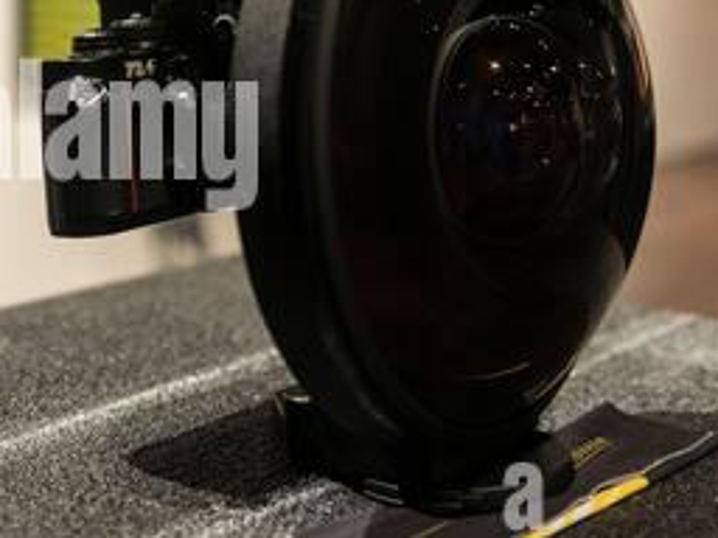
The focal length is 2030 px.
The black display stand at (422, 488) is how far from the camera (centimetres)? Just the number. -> 73.7
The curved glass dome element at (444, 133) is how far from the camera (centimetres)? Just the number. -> 70.7
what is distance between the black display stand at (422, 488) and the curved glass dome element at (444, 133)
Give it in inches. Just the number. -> 5.2
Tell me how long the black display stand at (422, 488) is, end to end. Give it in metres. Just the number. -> 0.105
